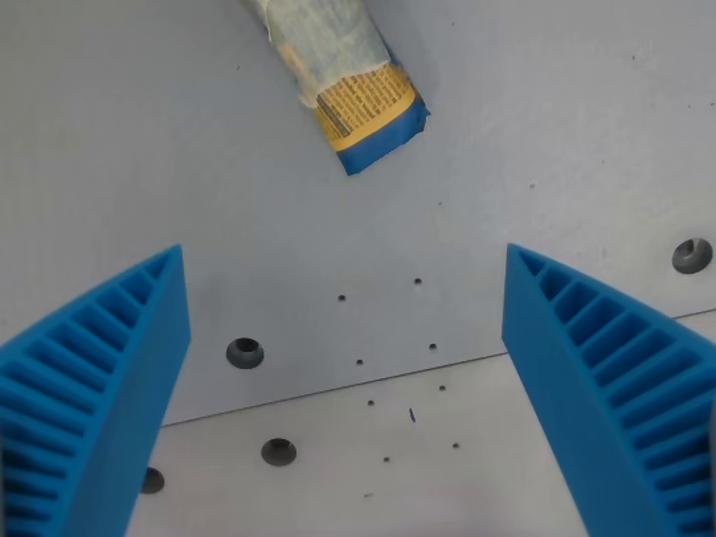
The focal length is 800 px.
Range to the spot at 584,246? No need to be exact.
Roughly 0.36 meters

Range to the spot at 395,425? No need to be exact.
Roughly 0.41 meters

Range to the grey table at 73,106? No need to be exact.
Roughly 0.33 meters

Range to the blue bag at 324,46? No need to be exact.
Roughly 0.30 meters

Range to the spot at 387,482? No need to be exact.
Roughly 0.42 meters

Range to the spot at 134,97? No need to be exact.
Roughly 0.33 meters

